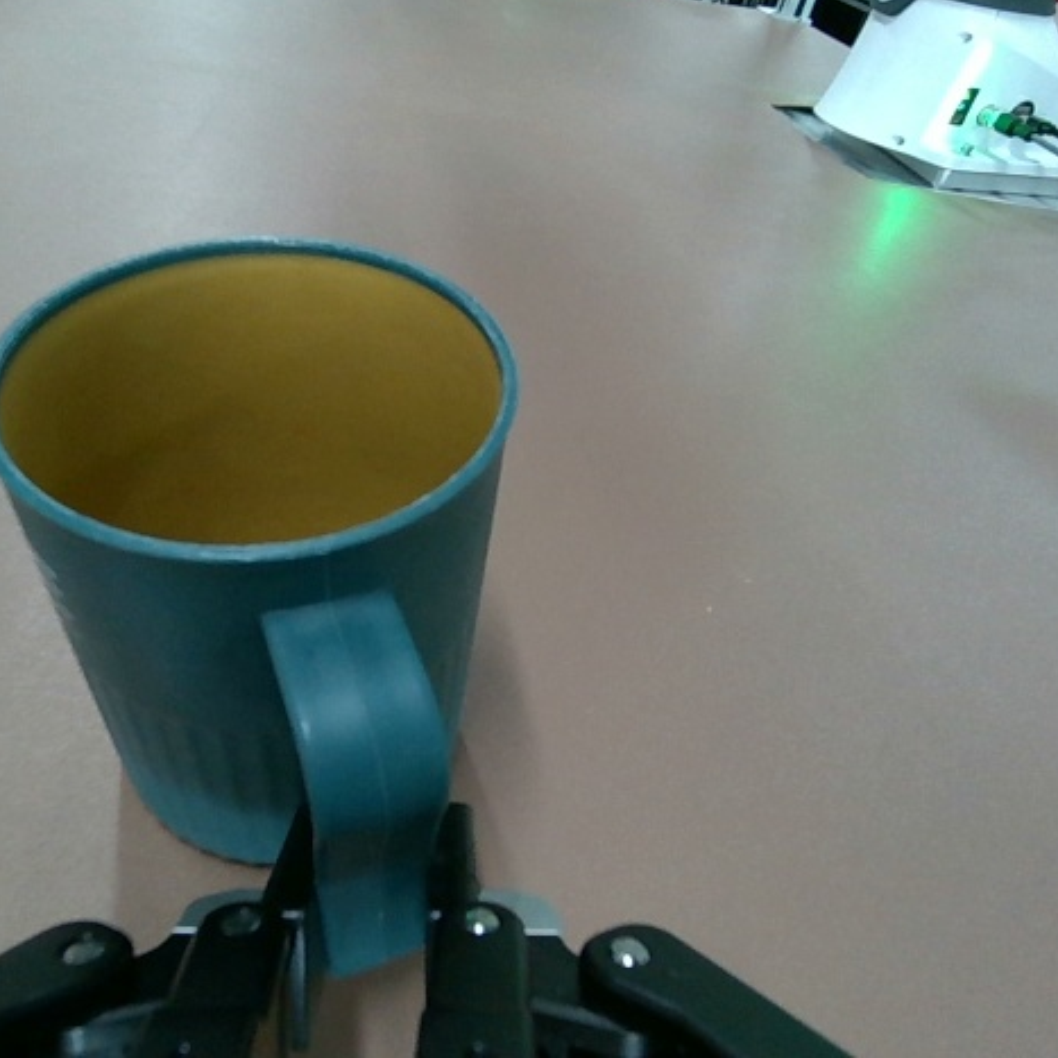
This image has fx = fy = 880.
**Question:** distance from camera to the cup seen at x=241, y=436? Give it in inches. A rough figure will do. Use a full sentence.
**Answer:** The camera is separated from the cup seen at x=241, y=436 by 6 inches.

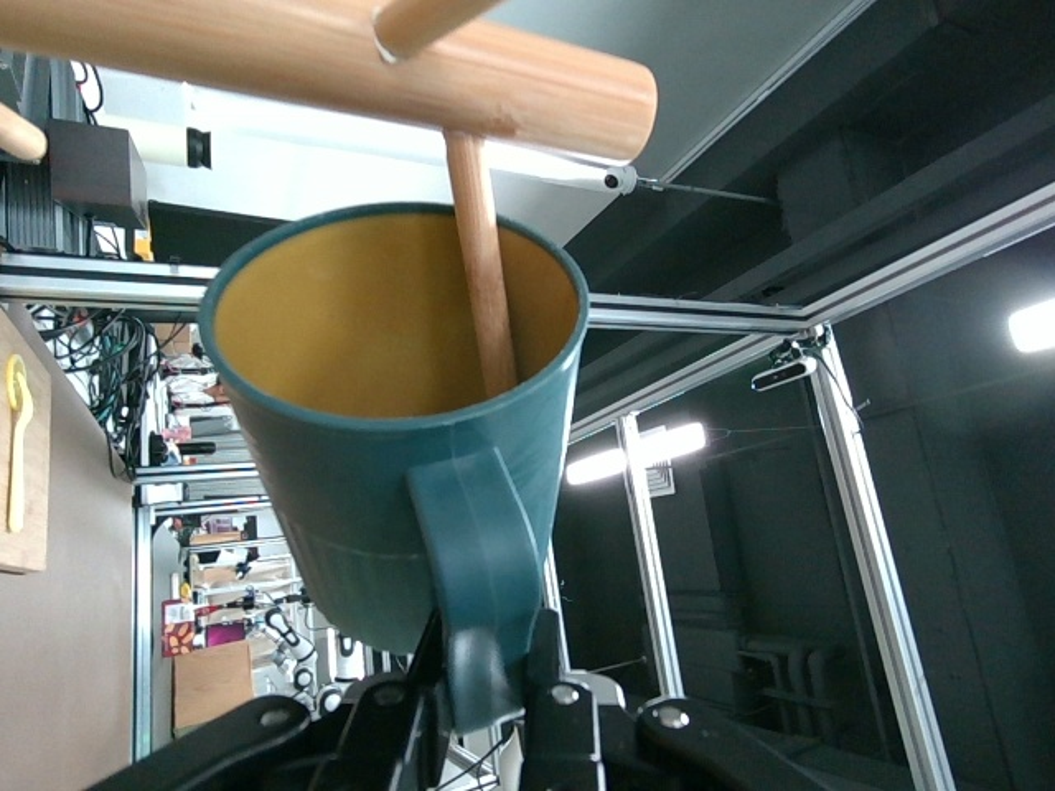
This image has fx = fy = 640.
**Question:** distance from camera to the cutting board seen at x=23, y=551? Give it in inches. A rough figure will do. Use a full sentence.
**Answer:** The camera is separated from the cutting board seen at x=23, y=551 by 26 inches.

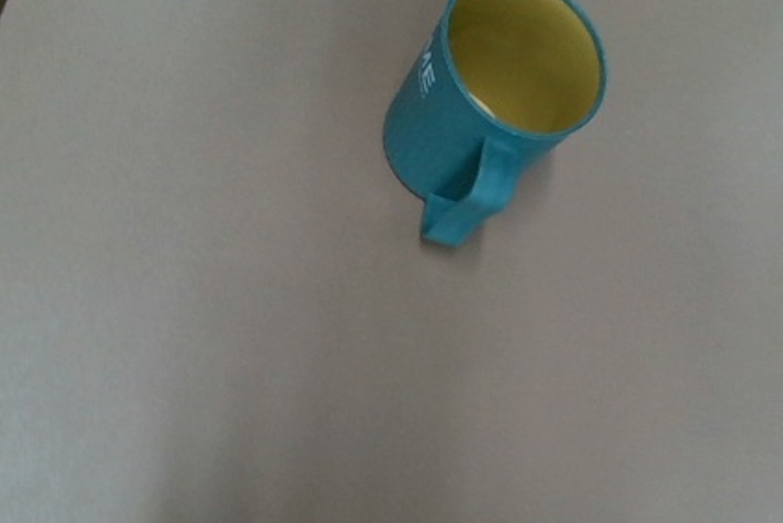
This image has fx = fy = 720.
**Question:** distance from camera to the cup seen at x=508, y=75? Give it in inches. A rough figure will do. Use a full sentence.
**Answer:** The camera is separated from the cup seen at x=508, y=75 by 14 inches.

